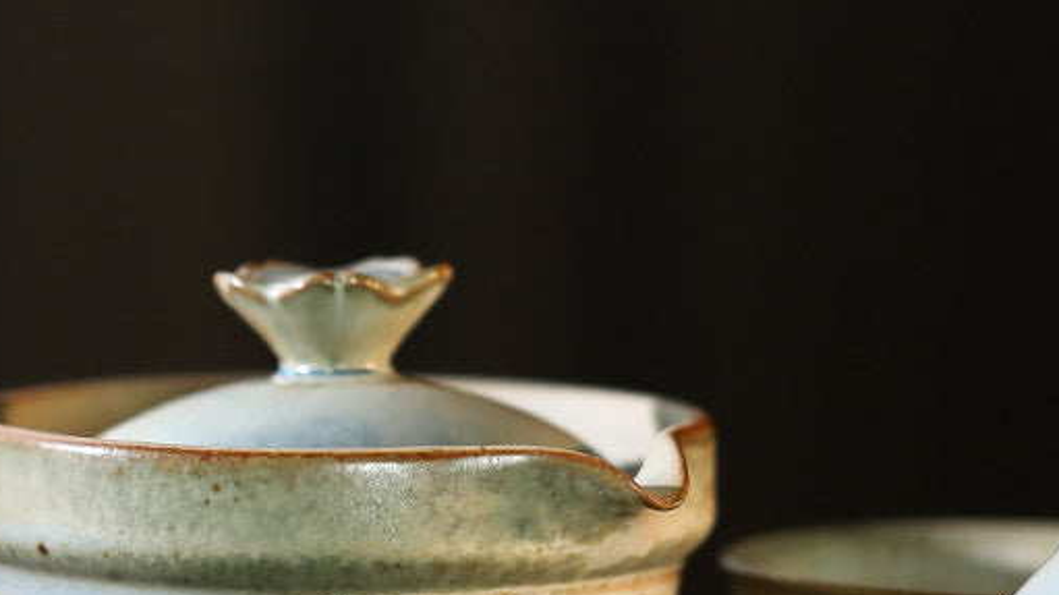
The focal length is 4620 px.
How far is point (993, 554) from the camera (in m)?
0.660
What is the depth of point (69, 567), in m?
0.574
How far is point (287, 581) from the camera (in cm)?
56.6
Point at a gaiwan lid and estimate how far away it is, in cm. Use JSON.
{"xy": [338, 374], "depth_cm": 60.0}
